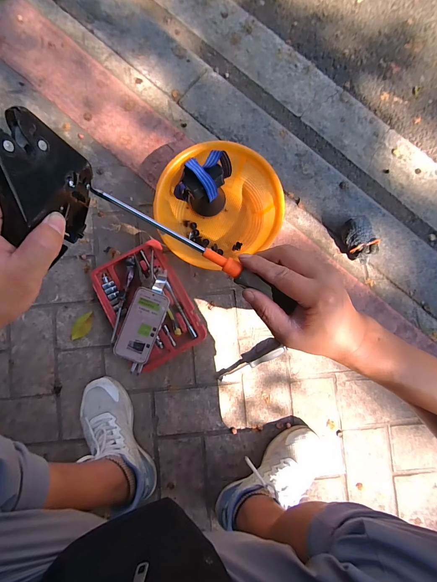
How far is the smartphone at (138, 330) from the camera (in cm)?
55.8
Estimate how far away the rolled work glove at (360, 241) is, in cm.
62.4
